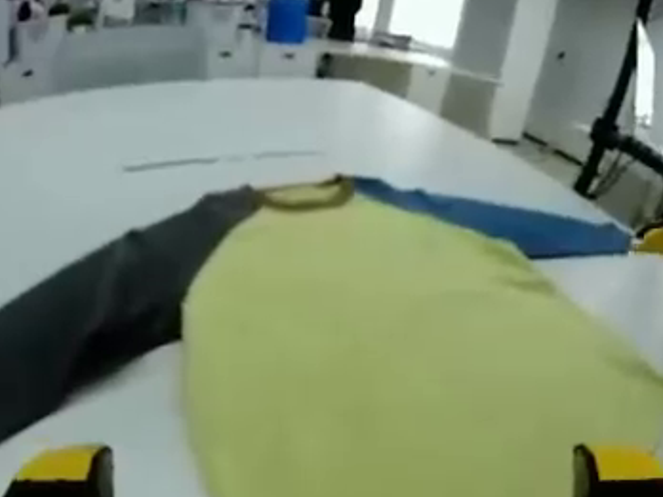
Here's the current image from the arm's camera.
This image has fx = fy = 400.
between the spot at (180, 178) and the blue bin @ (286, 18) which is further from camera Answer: blue bin @ (286, 18)
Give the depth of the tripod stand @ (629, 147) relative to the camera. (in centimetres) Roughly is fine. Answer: 65
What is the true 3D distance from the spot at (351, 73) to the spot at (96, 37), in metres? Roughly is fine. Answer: 2.49
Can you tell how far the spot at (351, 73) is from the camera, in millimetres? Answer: 3129
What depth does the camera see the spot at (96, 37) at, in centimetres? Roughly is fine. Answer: 93
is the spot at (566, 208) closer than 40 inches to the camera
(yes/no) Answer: Yes
